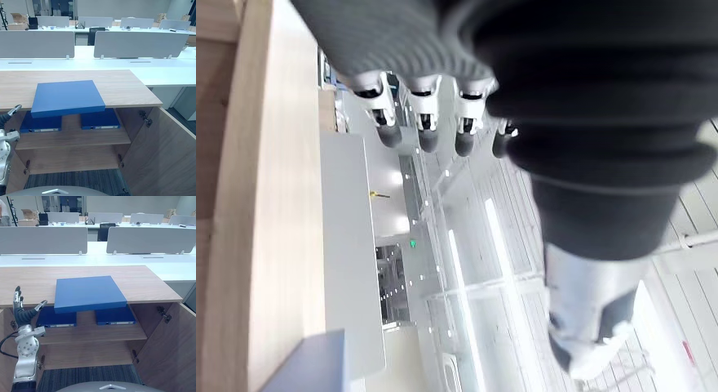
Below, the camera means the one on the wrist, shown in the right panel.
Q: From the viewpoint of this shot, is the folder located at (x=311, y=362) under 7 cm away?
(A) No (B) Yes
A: (A) No
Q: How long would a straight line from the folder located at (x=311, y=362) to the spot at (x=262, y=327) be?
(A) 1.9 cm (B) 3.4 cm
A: (B) 3.4 cm
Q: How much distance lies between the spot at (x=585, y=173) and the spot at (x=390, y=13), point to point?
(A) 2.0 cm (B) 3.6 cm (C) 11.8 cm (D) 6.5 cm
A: (D) 6.5 cm
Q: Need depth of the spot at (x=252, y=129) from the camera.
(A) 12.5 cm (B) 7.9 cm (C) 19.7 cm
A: (A) 12.5 cm
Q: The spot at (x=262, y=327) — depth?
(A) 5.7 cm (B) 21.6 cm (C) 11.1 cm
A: (C) 11.1 cm
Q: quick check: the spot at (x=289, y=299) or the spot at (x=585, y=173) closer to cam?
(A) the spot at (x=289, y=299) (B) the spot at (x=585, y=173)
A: (B) the spot at (x=585, y=173)
